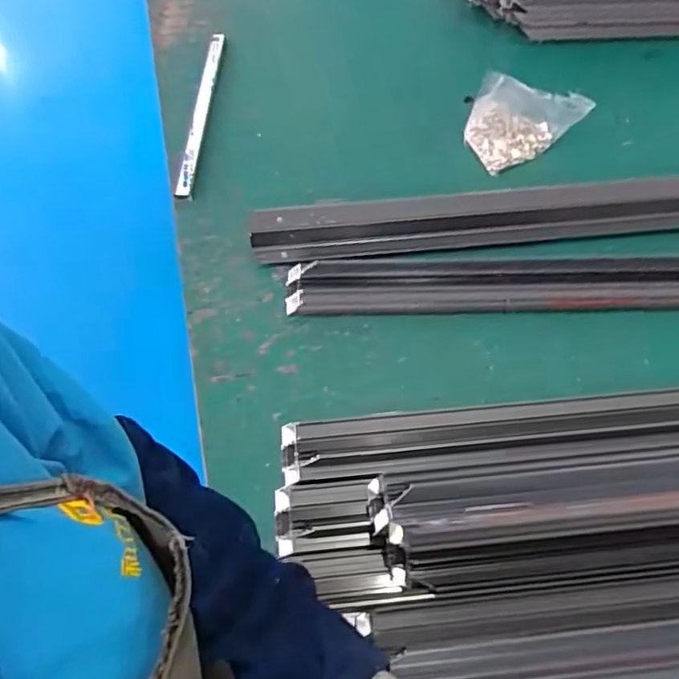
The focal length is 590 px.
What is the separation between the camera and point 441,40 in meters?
1.107

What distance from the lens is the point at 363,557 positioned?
2.107 feet

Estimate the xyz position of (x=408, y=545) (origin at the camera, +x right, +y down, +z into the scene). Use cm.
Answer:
(7.1, 20.9, 59.8)

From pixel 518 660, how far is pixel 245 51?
1080 mm

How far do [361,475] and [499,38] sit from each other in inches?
36.11

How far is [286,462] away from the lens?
709 mm

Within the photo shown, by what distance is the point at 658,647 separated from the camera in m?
0.564

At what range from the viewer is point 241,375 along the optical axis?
77.5 centimetres

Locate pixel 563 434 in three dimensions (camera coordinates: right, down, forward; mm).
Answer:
(268, 114, 704)

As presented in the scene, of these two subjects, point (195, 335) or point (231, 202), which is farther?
point (231, 202)

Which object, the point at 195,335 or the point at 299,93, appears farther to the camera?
the point at 299,93

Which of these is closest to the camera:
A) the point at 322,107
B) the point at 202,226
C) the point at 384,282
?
the point at 384,282

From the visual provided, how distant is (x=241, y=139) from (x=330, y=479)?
616mm

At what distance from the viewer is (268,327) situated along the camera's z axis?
2.639 feet

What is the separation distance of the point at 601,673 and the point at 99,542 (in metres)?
0.521

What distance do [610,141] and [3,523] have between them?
3.364 ft

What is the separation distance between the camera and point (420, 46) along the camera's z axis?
1.086 metres

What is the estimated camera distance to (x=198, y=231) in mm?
899

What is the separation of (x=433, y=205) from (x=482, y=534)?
45.4 cm

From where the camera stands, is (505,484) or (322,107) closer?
(505,484)

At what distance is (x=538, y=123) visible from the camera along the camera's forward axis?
3.222 feet

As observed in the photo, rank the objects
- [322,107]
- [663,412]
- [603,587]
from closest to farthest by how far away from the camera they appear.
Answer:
[603,587] → [663,412] → [322,107]

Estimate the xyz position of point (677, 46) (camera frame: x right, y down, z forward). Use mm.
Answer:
(643, -556, 1118)
